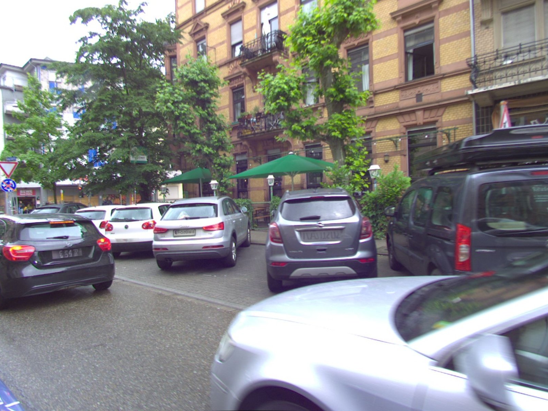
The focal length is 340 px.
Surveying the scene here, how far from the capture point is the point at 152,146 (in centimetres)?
1948

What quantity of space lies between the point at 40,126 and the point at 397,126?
22.2m

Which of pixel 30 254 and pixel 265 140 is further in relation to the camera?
pixel 265 140

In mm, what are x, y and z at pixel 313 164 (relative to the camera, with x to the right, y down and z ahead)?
(1467, -1484, 12881)

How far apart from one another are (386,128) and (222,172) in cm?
720

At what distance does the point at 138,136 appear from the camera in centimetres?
1872

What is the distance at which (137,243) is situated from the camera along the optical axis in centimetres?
889

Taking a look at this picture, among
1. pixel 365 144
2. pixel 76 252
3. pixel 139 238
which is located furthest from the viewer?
pixel 365 144

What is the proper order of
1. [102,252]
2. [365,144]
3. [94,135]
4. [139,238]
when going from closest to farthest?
[102,252]
[139,238]
[365,144]
[94,135]

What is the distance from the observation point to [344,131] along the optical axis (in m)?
11.6

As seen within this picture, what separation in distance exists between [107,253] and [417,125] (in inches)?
461

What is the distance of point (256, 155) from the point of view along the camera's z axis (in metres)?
18.2

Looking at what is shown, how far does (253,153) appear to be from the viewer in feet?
59.8

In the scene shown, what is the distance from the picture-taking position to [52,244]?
5080mm

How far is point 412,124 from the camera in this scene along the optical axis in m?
13.3

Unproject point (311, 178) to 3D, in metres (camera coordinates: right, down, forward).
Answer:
(1.86, -1.35, 17.34)

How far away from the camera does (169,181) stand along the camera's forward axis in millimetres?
19049

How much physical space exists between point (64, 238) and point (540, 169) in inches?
245

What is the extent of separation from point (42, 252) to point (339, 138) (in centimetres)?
928

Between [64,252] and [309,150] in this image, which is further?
[309,150]

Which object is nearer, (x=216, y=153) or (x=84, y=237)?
(x=84, y=237)

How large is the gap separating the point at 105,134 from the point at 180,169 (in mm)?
6704

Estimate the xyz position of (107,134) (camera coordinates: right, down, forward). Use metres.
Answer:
(-8.31, -3.47, 16.63)
